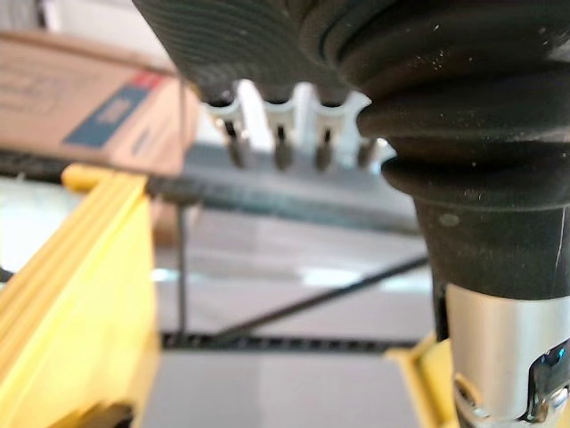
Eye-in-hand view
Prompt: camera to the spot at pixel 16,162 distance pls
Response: 34.4 cm

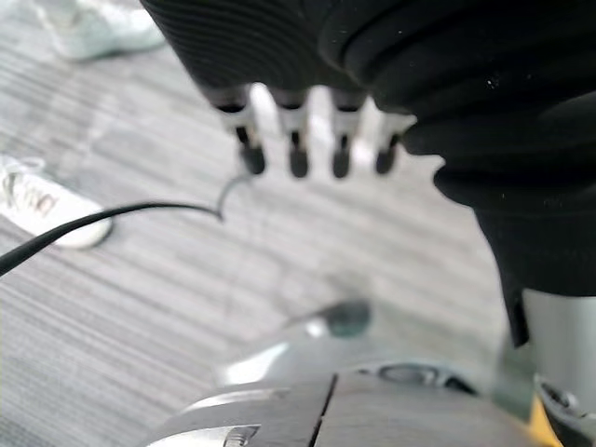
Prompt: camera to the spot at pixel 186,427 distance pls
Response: 17.2 cm

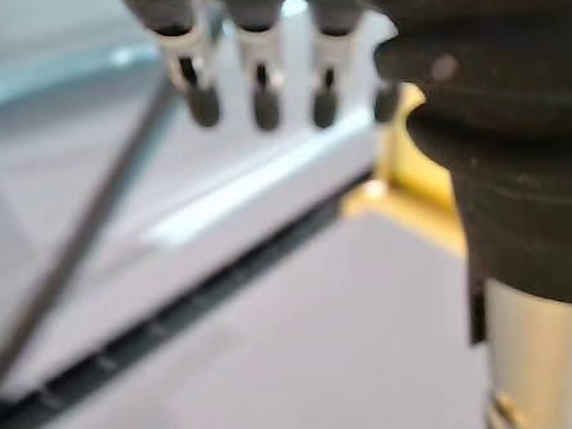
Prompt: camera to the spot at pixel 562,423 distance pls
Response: 11.3 cm

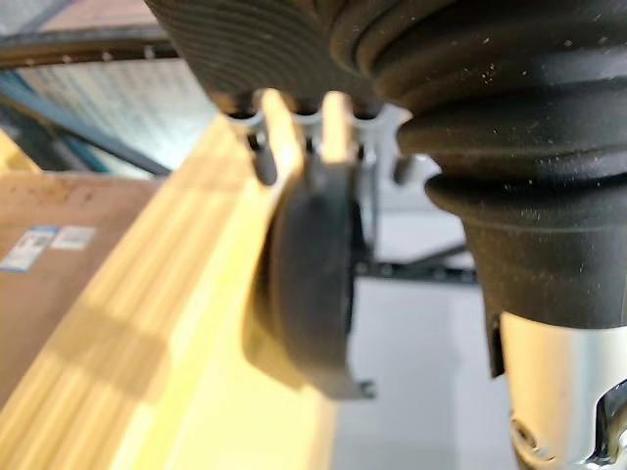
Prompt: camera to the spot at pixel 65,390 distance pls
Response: 9.5 cm

